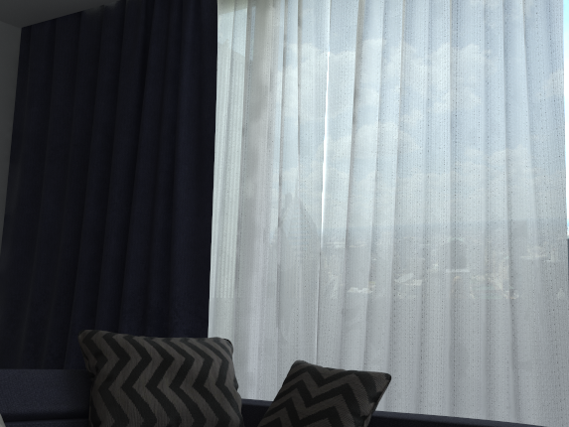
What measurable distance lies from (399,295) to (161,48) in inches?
76.3

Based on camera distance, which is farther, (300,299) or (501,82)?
(300,299)

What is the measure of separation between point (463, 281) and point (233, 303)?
3.99 ft

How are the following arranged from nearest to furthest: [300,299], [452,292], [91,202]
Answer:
1. [452,292]
2. [300,299]
3. [91,202]

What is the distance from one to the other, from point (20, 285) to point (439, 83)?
2707 mm

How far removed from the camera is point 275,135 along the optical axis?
417 cm

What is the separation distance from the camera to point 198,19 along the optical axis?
453 cm

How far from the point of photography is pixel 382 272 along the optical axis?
3.73 metres

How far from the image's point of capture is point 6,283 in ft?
16.6

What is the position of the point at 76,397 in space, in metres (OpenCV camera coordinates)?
(-0.71, 0.63, 3.03)

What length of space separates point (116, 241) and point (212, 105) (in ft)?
2.88

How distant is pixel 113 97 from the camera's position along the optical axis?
189 inches

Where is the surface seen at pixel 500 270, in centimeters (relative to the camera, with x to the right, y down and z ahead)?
(84, 22, 342)

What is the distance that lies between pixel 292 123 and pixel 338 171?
36 centimetres

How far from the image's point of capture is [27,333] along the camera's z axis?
4.87 m

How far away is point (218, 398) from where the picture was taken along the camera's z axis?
10.1ft

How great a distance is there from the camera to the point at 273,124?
4.17 metres

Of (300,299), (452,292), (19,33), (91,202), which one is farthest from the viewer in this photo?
(19,33)

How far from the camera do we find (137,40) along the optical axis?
4.69 metres

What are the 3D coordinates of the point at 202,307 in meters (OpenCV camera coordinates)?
(-0.39, 0.45, 4.20)

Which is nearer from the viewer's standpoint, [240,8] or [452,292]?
[452,292]

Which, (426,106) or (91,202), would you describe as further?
(91,202)

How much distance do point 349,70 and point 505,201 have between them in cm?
99
